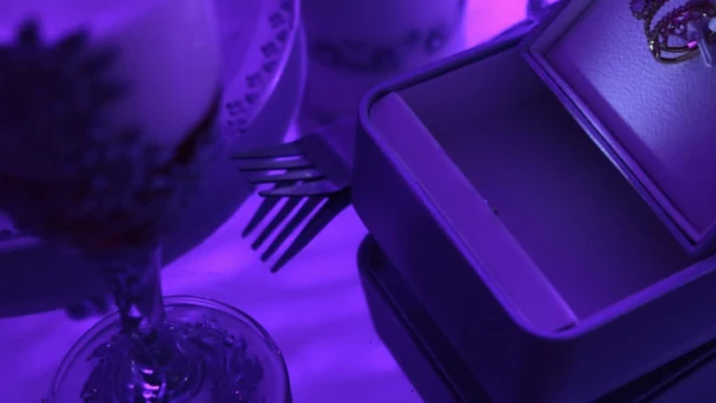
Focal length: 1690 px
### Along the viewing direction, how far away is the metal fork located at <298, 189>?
0.434 m.

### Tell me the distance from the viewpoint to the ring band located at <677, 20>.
0.414 m.

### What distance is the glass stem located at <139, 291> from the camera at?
0.389 m.

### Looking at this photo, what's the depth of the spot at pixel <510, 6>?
0.523 m.

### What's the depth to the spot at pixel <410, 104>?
0.412 m.

